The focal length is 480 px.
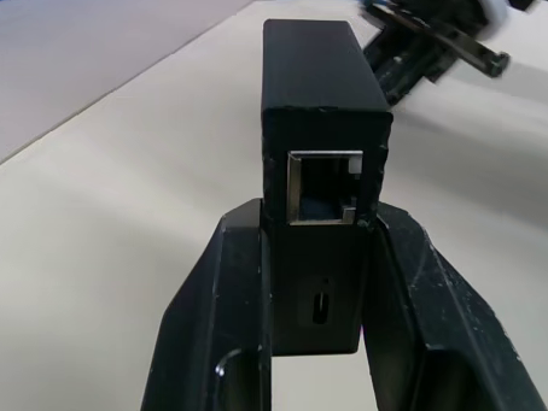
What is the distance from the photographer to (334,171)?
3.07 inches

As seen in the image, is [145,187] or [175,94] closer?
[145,187]

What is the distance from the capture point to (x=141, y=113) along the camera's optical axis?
291 mm

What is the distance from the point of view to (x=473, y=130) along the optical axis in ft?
1.071

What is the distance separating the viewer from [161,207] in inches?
9.10

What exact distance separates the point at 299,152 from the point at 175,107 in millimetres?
245

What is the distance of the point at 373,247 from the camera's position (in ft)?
0.265

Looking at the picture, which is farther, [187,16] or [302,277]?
[187,16]

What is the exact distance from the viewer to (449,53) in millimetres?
285

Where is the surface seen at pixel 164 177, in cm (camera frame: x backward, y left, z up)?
(-24.9, 5.7, 1.5)

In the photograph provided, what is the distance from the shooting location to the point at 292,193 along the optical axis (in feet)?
0.250

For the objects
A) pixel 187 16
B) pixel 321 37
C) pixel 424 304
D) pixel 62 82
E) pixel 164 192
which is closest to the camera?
pixel 424 304

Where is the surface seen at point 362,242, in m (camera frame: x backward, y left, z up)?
(-0.080, -0.015, -0.006)

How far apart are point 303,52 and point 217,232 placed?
36 millimetres

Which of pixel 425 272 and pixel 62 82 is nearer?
pixel 425 272

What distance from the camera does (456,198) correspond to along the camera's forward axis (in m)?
0.268

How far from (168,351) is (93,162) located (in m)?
0.211

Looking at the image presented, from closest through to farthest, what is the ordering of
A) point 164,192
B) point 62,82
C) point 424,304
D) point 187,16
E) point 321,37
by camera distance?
point 424,304
point 321,37
point 164,192
point 62,82
point 187,16

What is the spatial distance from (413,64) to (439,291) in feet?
0.806

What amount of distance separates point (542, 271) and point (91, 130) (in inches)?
9.92

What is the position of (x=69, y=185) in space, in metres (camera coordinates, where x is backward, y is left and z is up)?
(-0.236, 0.102, 0.010)

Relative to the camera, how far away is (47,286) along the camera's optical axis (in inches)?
7.42

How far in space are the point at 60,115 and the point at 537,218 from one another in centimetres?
28.1
